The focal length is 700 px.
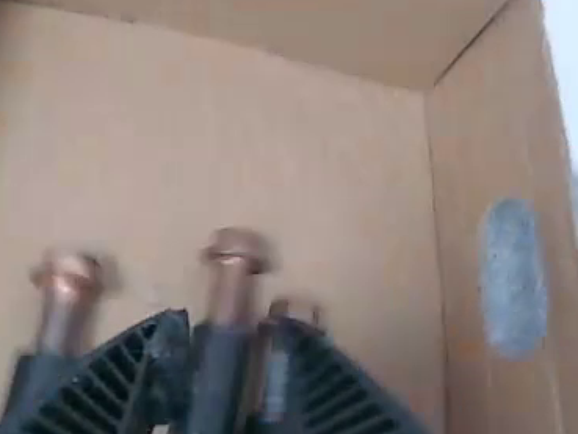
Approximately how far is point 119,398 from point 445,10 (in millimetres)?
185

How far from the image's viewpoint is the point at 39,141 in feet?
0.74

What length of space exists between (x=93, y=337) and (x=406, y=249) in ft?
0.38

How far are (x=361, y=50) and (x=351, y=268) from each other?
82 millimetres

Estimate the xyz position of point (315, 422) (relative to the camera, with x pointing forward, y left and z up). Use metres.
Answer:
(0.102, -0.004, -0.029)

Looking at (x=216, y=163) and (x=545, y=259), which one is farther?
(x=216, y=163)

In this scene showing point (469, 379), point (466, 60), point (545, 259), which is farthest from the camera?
point (466, 60)

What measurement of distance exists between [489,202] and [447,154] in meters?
0.03

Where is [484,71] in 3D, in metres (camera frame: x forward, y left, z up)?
(0.250, -0.068, 0.051)

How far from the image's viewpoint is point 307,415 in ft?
0.34

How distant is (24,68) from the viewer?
0.769 ft

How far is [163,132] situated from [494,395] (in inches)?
5.40

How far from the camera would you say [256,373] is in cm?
22.2

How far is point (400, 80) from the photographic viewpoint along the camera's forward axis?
27.8cm

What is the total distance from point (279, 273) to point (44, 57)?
11.0 cm

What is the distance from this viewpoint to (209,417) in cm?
20.3

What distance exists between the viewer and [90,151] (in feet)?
0.76

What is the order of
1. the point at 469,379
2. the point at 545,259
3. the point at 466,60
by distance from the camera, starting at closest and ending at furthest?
the point at 545,259
the point at 469,379
the point at 466,60

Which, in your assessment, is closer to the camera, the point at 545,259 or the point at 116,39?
the point at 545,259

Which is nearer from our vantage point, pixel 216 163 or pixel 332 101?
pixel 216 163

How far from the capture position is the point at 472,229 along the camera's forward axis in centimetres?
24.5

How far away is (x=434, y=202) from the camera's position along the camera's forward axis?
0.883 ft

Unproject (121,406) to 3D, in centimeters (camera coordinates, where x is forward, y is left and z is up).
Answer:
(10.3, 2.5, -2.8)
